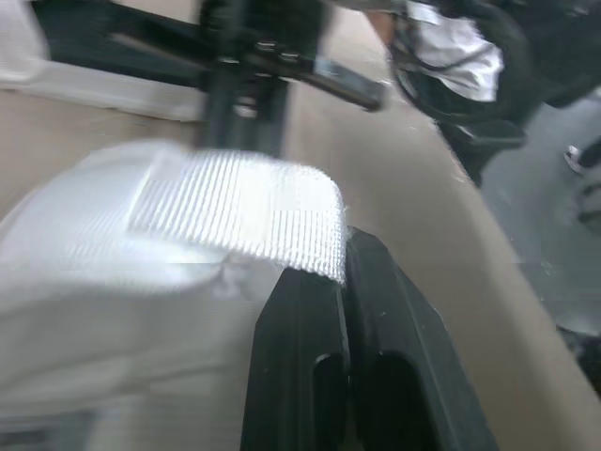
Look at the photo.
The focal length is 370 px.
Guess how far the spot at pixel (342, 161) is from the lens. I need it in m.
Judging by eye, the spot at pixel (342, 161) is 0.273 metres from the camera.

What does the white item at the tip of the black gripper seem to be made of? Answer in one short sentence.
It seems to be made of ribbed, woven or knitted fabric.

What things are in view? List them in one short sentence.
There is a white fabric item, a black gripper, a beige tabletop, some black equipment on the table, and a dark container with something white in it.

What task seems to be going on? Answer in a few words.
Handling a piece of white fabric

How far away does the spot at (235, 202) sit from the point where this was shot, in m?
The camera sees the spot at (235, 202) at a depth of 0.071 metres.

